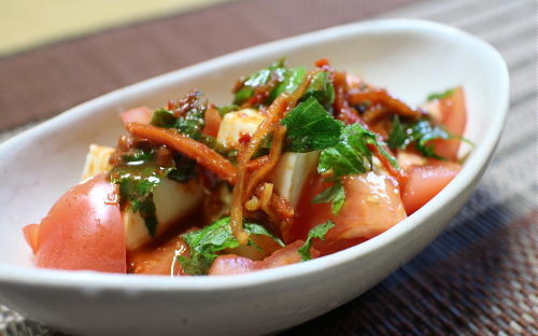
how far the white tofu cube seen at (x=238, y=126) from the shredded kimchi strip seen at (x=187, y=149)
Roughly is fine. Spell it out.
two centimetres
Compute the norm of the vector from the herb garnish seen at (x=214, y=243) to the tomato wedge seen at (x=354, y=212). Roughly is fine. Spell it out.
five centimetres
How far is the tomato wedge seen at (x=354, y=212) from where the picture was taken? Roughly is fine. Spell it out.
twenty-eight centimetres
